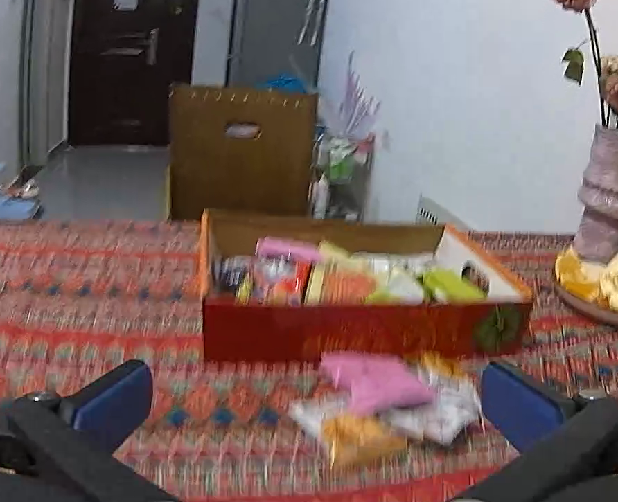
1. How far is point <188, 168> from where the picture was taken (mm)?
1301 mm
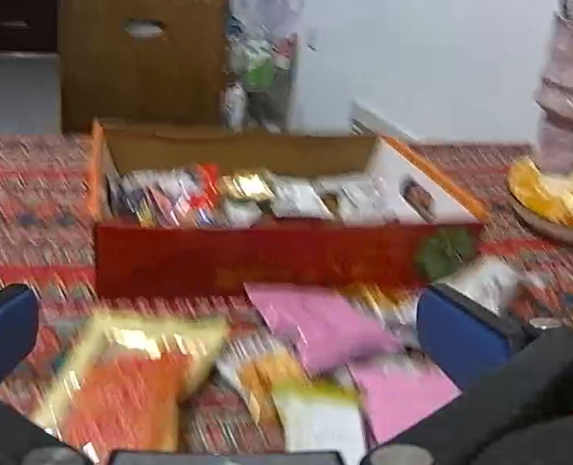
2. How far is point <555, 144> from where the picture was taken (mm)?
831 mm
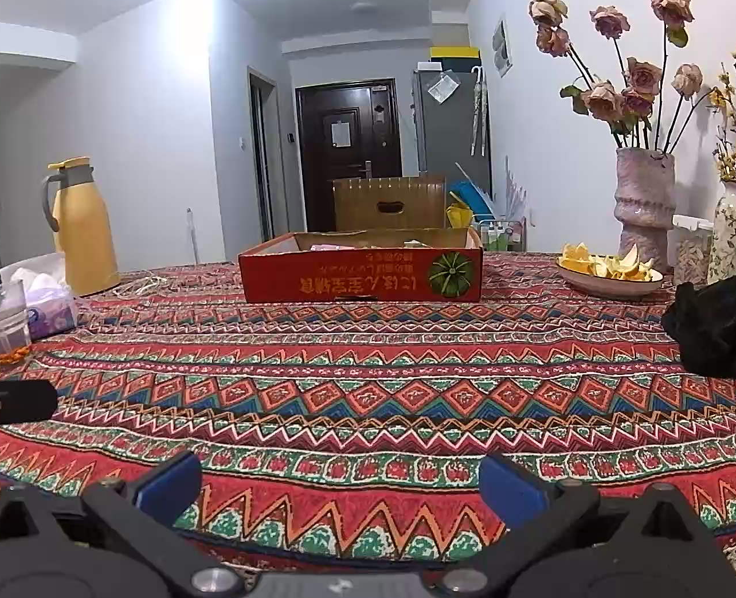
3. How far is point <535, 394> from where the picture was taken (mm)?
303 mm
